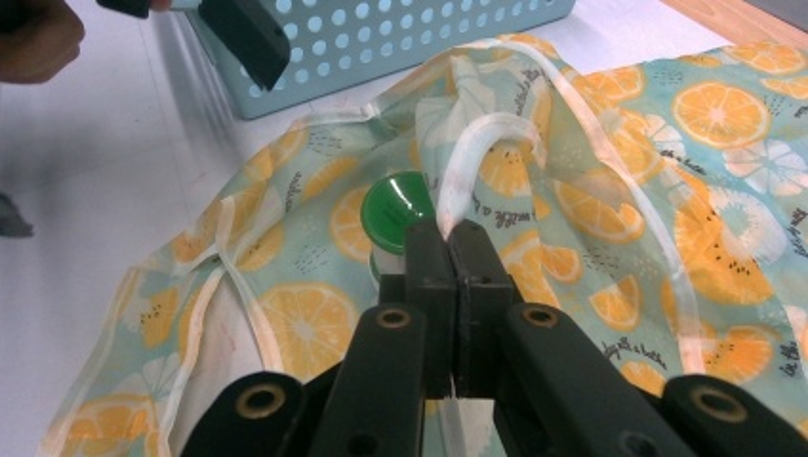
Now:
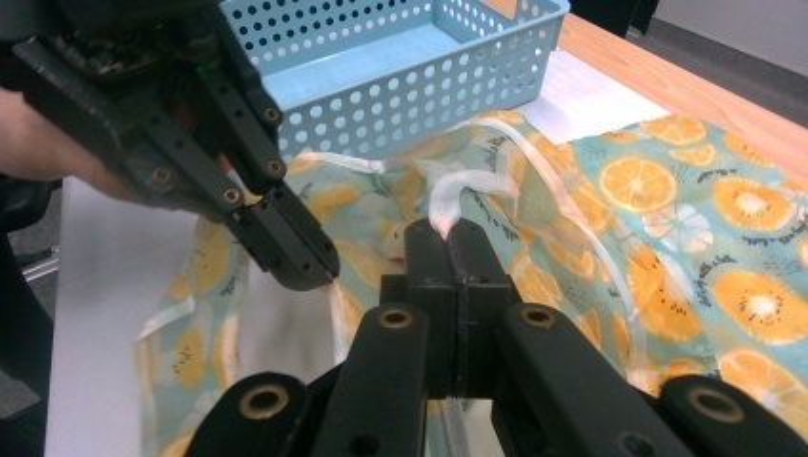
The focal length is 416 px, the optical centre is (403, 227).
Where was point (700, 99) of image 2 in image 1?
[786, 30]
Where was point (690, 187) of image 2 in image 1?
[785, 122]
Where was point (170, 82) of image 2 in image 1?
out of view
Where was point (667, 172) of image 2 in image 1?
[758, 102]
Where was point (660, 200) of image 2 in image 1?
[746, 135]
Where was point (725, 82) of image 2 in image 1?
hidden
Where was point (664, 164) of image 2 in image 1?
[754, 93]
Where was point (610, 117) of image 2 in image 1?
[685, 39]
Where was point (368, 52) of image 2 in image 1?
out of view
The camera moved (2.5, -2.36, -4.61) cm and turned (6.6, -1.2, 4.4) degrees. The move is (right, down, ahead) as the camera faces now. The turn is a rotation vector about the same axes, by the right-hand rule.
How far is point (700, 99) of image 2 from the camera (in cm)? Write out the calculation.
Match in image 1: (786, 30)
Lens distortion: small
Without the rotation = (786, 30) rotated by (-6.6, 1.2, -4.4) degrees = (768, 55)
Disparity in x = 768 - 700 = 68 px
Pixels from centre = 768 - 403 = 365 px
Depth = (focal length * move right - pixels from centre * move ahead) / disparity = (416 * 2.5 - 365 * (-4.61)) / 68 = (1040 - (-1682.65)) / 68 = 2722.65 / 68 = 40.0 cm
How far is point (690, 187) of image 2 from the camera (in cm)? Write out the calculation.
Match in image 1: (785, 122)
Lens distortion: small
Without the rotation = (785, 122) rotated by (-6.6, 1.2, -4.4) degrees = (784, 141)
Disparity in x = 784 - 690 = 94 px
Pixels from centre = 784 - 403 = 381 px
Depth = (focal length * move right - pixels from centre * move ahead) / disparity = (416 * 2.5 - 381 * (-4.61)) / 94 = (1040 - (-1756.41)) / 94 = 2796.41 / 94 = 29.7 cm
